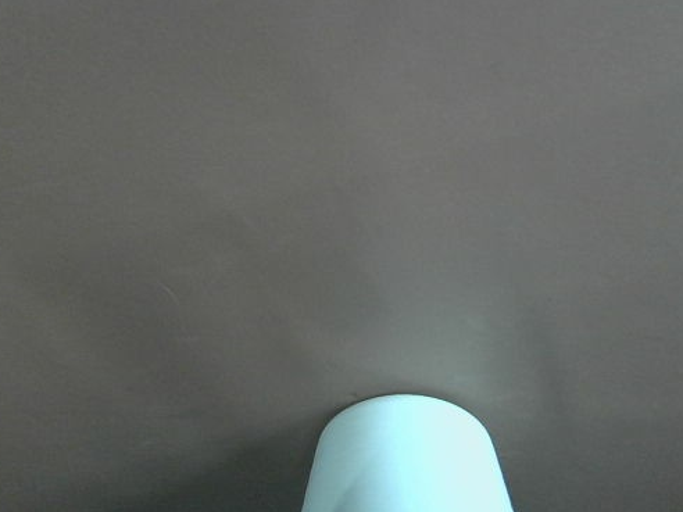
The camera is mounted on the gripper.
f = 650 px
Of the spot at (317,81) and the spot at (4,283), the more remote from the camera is the spot at (4,283).
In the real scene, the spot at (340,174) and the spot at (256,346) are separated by 6.7 cm, point to point.
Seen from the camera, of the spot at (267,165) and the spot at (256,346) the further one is the spot at (256,346).
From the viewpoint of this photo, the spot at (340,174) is 15.5 cm away.
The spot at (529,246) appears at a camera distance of 16.7 cm.
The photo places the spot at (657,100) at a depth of 13.9 cm.
